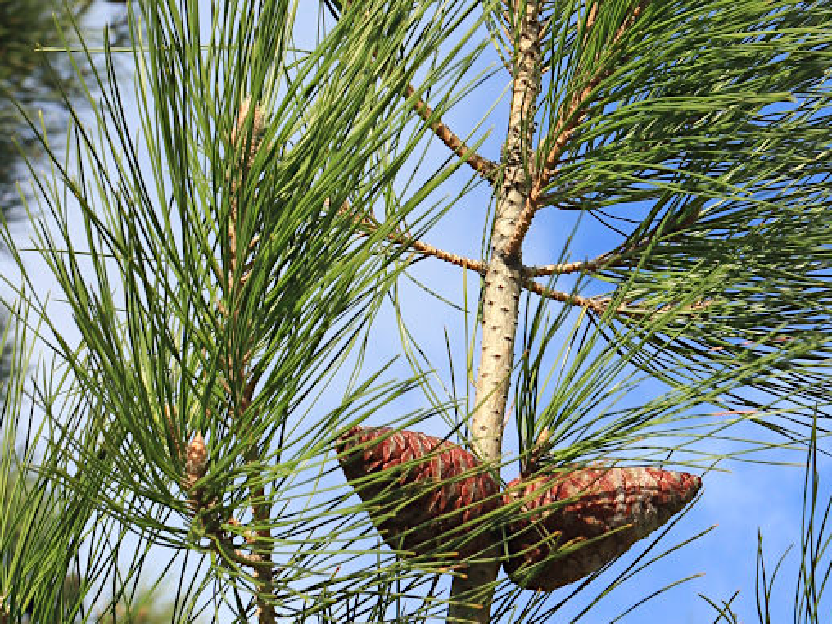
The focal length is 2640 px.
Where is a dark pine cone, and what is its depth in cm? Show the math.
Location: (587, 518)
Endpoints: (503, 559), (701, 479)
Apparent size = √((701 − 503)² + (559 − 479)²) = 214 px
True size ≈ 7.2 cm
Depth = focal length × true size ÷ apparent size = 2640 × 7.2 ÷ 214 = 88.8 cm
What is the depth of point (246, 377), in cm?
82.2
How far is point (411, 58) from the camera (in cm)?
84.6
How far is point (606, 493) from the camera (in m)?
0.886
